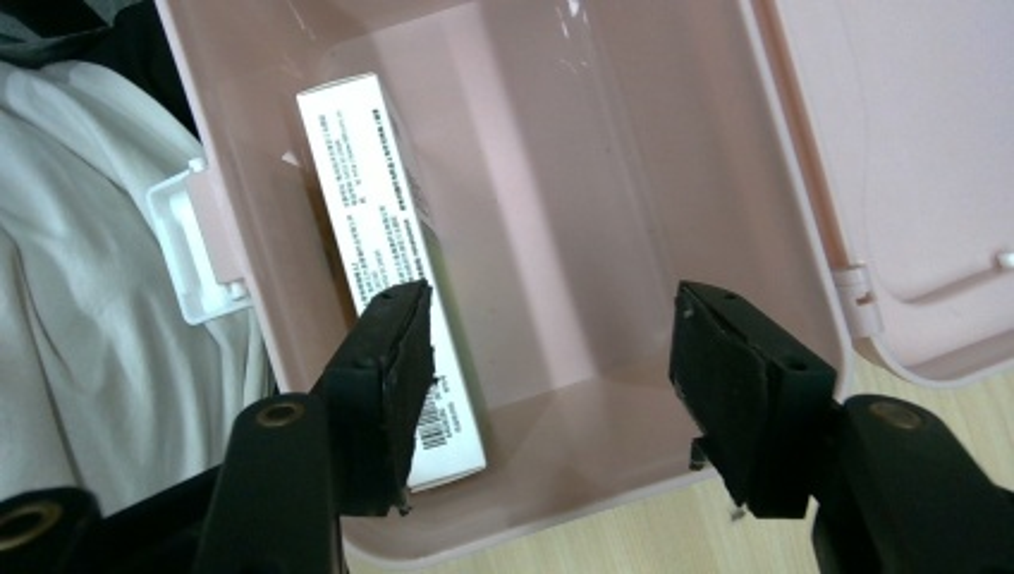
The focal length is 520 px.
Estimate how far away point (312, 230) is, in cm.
19.3
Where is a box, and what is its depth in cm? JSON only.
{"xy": [732, 144], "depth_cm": 16.6}
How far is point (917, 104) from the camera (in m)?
0.180
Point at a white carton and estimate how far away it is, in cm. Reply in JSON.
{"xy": [367, 185], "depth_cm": 17.5}
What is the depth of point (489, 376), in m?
0.268
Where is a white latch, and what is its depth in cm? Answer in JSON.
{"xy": [209, 300], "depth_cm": 16.4}
